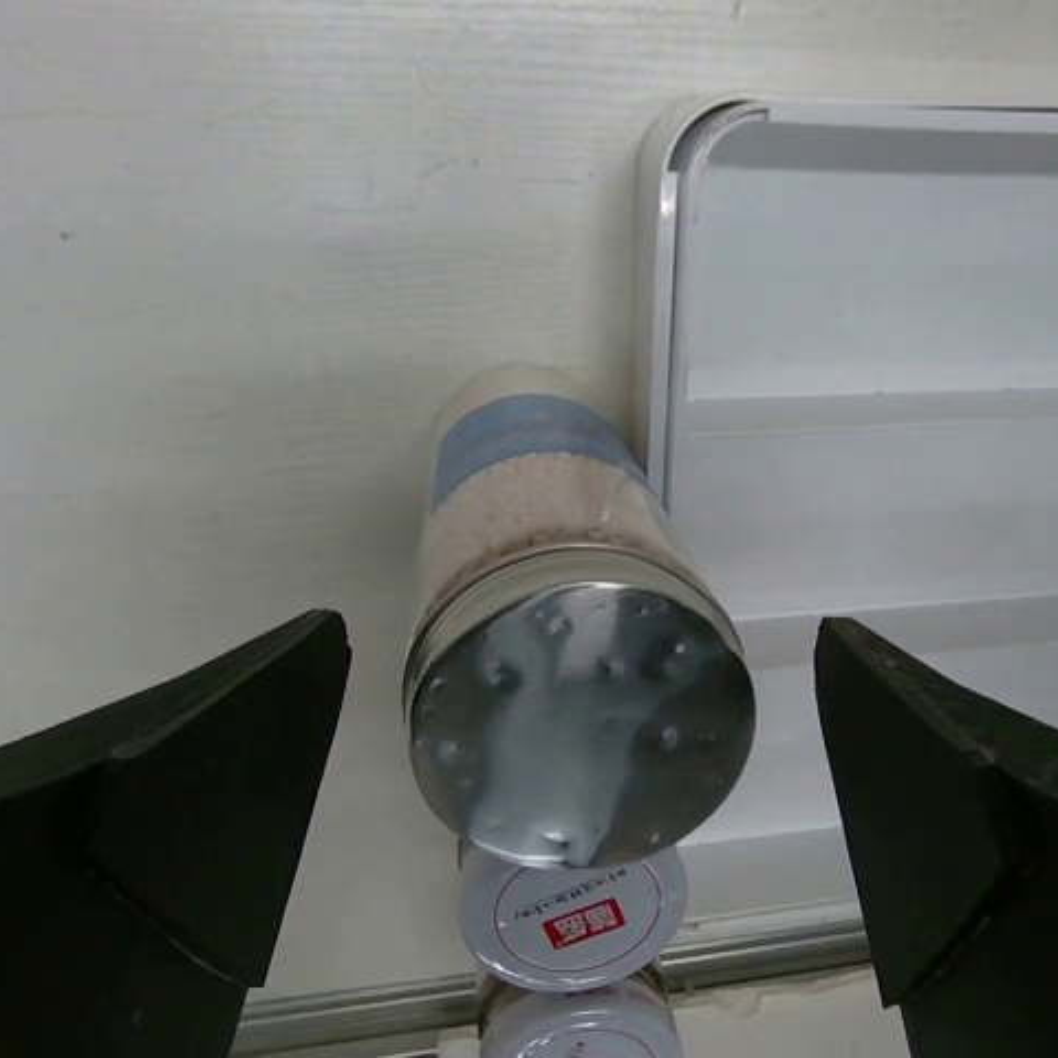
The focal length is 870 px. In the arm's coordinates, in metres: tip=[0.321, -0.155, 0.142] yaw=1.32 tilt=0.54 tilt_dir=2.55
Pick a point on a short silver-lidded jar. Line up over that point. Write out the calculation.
Short silver-lidded jar: at (583, 704)
Spot straight below the gripper: (576, 634)
Offset right in the image ≈ -0.002 m
Offset up in the image ≈ -0.005 m
Image right, in the arm's axes = (cos(yaw), sin(yaw)) = (cos(1.32), sin(1.32)) = (0.248, 0.969)
Image up, in the arm's axes = (-sin(yaw), cos(yaw)) = (-0.969, 0.248)
Move = offset right · image right + offset up · image up = -0.002 · (0.248, 0.969) + (-0.005) · (-0.969, 0.248) = (0.004, -0.003) m
New position = tip + move = (0.321, -0.155) + (0.004, -0.003) = (0.325, -0.158) m
Distance to move = √(0.004² + (-0.003)²) = 0.005 m
Lined up already (within 0.02 m)? 0.005 < 0.02, so yes
